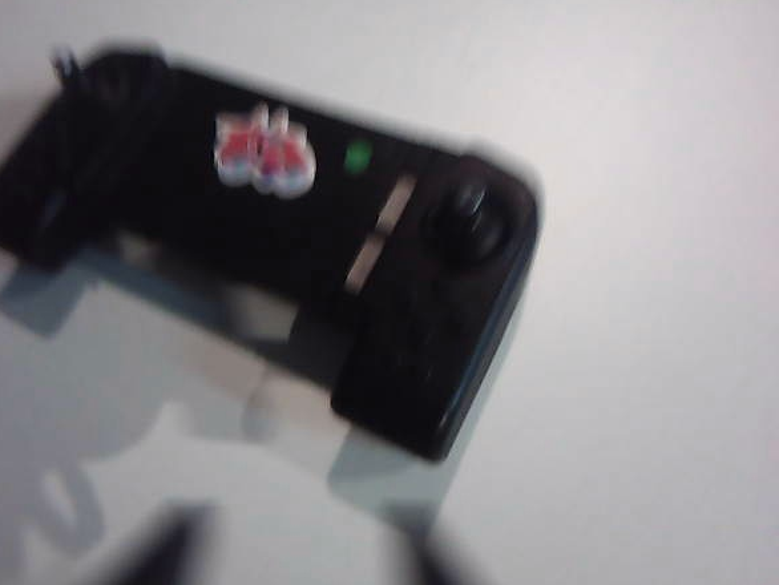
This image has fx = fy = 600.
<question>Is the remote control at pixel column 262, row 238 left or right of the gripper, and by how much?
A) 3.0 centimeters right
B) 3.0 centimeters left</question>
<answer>B</answer>
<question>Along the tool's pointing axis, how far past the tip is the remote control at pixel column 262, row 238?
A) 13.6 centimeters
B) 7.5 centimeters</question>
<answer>A</answer>
